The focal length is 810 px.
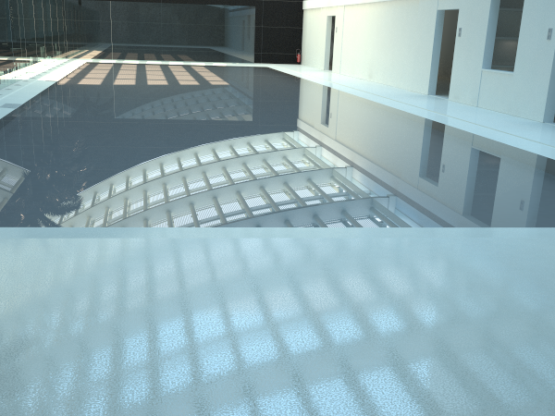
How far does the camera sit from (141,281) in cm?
550

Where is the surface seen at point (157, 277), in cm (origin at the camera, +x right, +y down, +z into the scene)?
(-83, 48, 561)

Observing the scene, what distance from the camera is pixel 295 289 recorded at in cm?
545

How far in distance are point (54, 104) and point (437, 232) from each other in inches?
518

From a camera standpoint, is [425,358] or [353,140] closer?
[425,358]

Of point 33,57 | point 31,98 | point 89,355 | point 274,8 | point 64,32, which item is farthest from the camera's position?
point 274,8

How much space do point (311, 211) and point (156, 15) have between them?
1406 inches

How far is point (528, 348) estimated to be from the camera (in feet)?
14.8

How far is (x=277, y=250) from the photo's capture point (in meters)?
6.49

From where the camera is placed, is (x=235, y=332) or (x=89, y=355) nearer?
(x=89, y=355)

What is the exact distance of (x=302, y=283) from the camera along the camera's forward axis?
560 centimetres

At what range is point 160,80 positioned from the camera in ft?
92.3

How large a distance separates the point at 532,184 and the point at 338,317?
6.14 m

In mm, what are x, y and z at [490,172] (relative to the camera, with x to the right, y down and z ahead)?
(2829, -440, 11154)

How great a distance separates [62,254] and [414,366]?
3.07 m

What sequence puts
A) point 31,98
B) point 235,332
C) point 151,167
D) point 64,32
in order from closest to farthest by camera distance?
point 235,332, point 151,167, point 31,98, point 64,32

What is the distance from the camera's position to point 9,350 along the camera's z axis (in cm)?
417

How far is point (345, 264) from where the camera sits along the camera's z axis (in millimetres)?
6124

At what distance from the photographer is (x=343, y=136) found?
14.6 m

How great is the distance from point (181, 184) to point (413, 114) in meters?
10.8

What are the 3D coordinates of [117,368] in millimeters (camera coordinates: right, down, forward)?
(-808, 798, 3998)

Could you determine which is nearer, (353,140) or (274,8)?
(353,140)

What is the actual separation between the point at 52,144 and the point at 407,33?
17.3m
